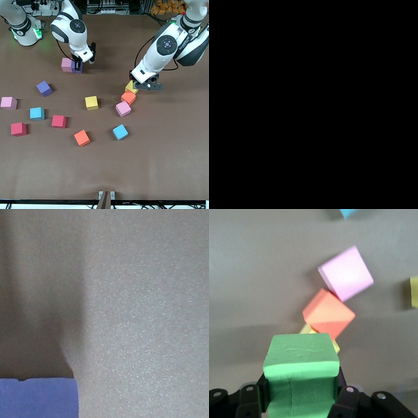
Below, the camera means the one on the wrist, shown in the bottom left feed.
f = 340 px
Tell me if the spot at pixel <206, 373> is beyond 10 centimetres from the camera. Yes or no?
yes
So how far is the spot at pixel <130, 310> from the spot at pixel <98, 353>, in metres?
Best guess: 0.03 metres.
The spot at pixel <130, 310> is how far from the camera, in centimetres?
18 centimetres or so.
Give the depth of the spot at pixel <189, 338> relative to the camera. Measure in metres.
The spot at pixel <189, 338> sits about 0.19 metres away.
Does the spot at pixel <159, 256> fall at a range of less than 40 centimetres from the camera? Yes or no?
yes
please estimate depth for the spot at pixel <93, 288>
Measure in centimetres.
Around 17 centimetres.
